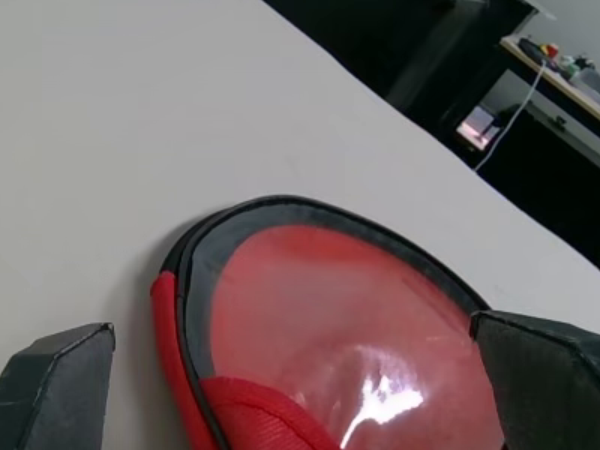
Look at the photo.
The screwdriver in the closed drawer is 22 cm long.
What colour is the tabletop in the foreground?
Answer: The tabletop is a pale, greyish white.
Compute the norm of the vector from the point at (90, 239) to the spot at (338, 306). Use centimeters. Reply in plain English.
Answer: The estimated distance from the spot at (338, 306) to the point at (90, 239) is 10.6 centimeters.
Estimate the distance between the camera and the spot at (338, 306). Use centimeters. Reply in plain English.
Answer: The spot at (338, 306) sits 25.5 centimeters from the camera.
camera distance: the point at (68, 267) less than the point at (198, 405)? True or false?
Answer: false
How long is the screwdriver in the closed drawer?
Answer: The screwdriver is 22 cm long.
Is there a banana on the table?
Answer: No, there isn't.
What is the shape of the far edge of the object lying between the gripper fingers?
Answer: Curved and rounded
